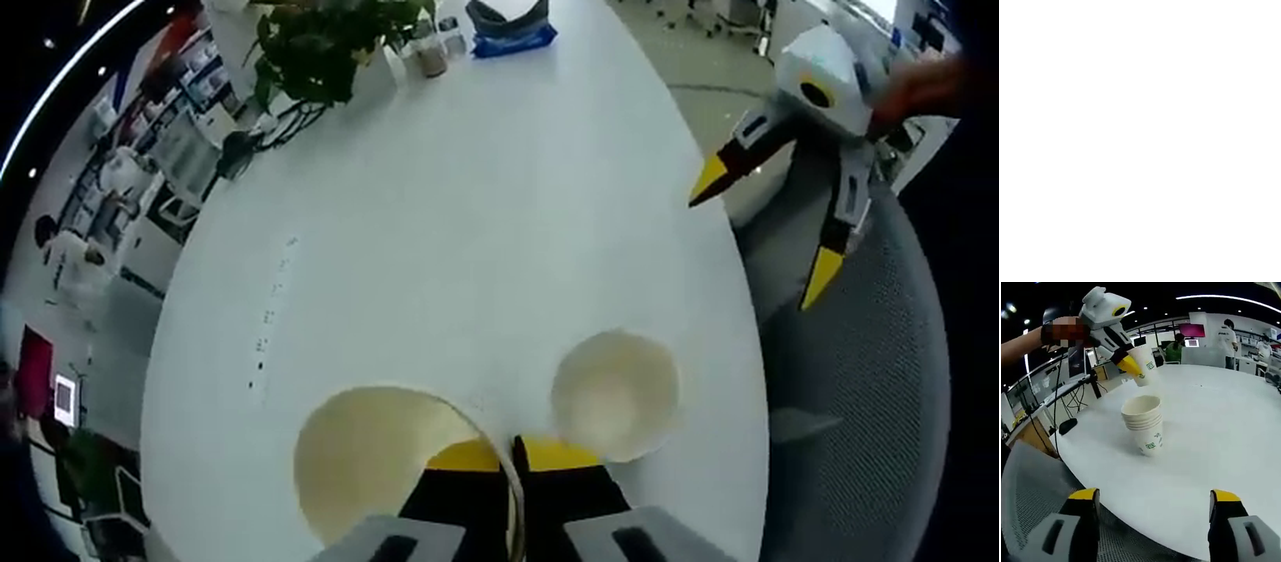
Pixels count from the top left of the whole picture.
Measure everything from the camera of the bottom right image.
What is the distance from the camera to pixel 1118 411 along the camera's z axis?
0.48 m

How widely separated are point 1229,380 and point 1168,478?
694mm

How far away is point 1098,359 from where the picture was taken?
4.59 meters

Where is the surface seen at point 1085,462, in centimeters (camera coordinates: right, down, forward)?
(-15.3, 10.4, 29.6)

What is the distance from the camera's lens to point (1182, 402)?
1.409ft

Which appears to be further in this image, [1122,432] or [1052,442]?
[1052,442]

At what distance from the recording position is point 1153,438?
0.23 metres

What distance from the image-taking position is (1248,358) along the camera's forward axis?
179.9 centimetres

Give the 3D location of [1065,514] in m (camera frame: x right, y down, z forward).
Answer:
(-0.056, 0.062, 0.055)

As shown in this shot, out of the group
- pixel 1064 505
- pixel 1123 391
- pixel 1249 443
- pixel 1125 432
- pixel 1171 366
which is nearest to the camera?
pixel 1064 505

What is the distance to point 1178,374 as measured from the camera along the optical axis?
76.5cm

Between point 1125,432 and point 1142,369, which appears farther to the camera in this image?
point 1125,432

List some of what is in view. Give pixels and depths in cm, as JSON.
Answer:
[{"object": "single cup", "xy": [1142, 364], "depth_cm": 22.2}]

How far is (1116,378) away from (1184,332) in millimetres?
2708

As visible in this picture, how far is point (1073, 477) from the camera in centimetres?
26.5

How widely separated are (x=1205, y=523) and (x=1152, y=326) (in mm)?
5954

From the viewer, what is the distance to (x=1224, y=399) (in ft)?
1.31

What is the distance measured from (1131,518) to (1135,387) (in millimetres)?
637
